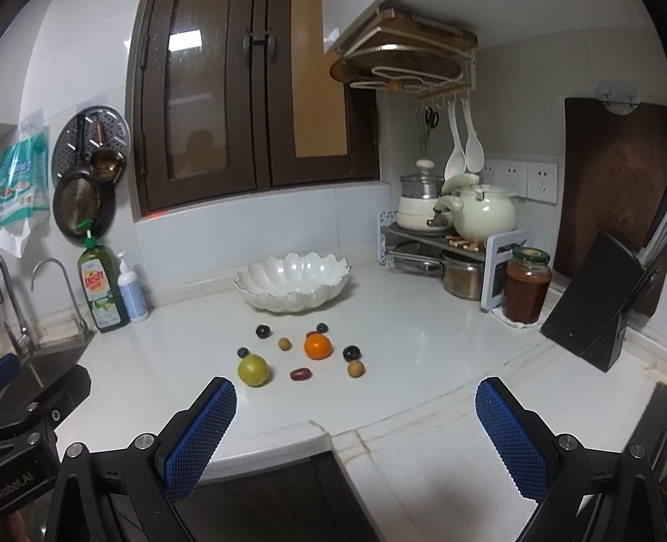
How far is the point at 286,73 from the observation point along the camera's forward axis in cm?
73.9

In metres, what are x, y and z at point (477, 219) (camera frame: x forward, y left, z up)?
(0.575, -0.309, 0.115)

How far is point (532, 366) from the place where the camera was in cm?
38.5

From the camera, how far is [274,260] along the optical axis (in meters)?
0.818

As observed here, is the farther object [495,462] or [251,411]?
[251,411]

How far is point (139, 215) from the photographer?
0.709 m

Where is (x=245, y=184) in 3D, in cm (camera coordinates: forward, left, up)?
(81.5, 26.3, 25.7)

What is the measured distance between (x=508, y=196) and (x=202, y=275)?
0.818 m

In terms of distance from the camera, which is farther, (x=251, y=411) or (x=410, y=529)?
(x=251, y=411)

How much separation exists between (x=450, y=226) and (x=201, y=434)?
0.746m

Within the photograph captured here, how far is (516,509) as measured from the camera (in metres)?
0.176

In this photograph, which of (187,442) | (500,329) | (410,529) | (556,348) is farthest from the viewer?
(500,329)

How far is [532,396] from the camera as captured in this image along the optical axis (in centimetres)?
32.4

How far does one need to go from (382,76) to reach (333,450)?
0.730 meters

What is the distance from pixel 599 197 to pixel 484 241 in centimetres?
28.7

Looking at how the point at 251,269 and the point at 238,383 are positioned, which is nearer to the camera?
the point at 238,383

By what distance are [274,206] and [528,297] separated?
2.209ft

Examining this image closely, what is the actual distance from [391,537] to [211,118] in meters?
0.979

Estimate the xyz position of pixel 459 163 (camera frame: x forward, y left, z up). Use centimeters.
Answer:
(65.6, -31.1, 27.6)

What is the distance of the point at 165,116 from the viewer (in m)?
0.670

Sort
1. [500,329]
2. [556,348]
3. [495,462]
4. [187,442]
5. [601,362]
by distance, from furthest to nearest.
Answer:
1. [500,329]
2. [556,348]
3. [601,362]
4. [495,462]
5. [187,442]

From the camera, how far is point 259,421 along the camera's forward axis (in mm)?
350

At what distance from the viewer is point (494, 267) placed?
0.529 meters
